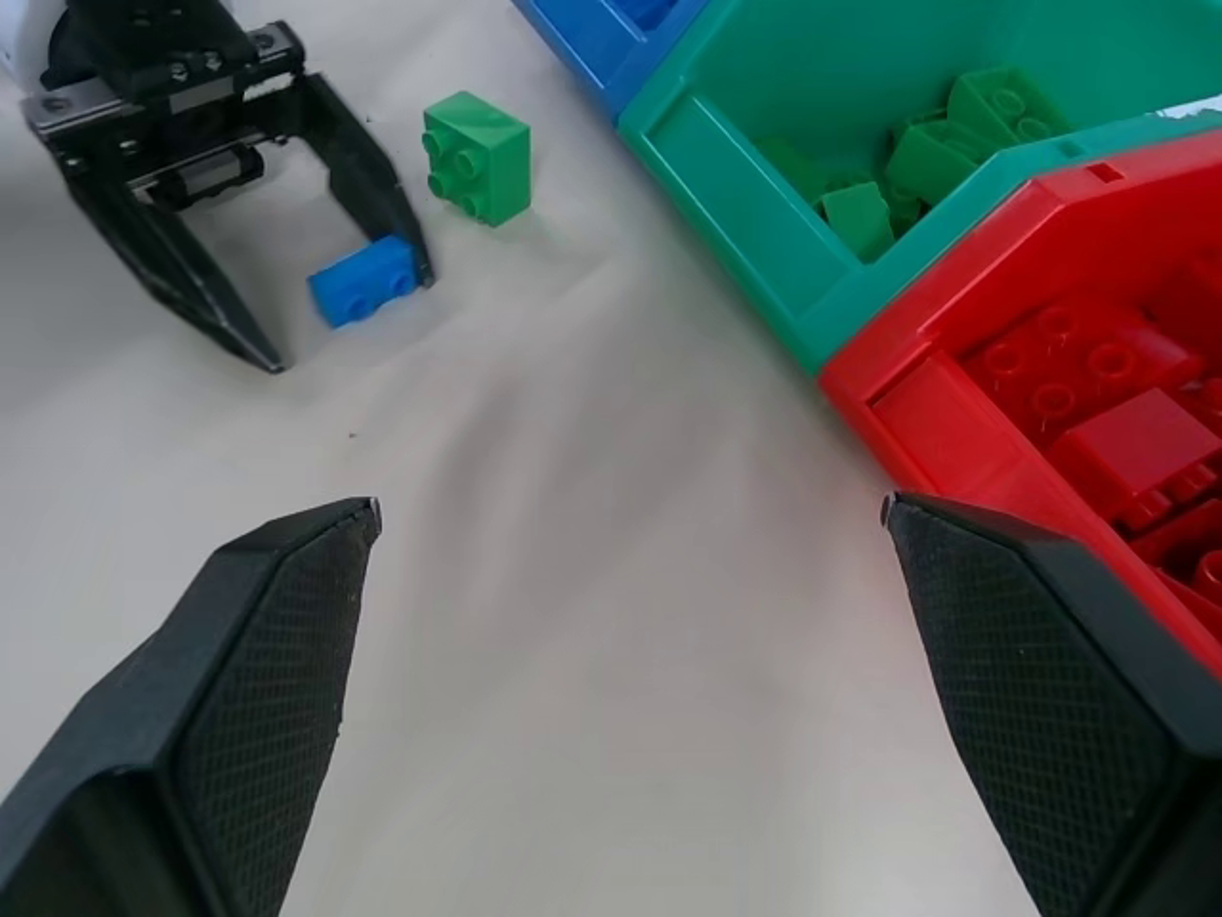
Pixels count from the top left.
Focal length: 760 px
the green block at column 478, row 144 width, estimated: 1.3 inches.
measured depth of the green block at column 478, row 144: 9.2 inches.
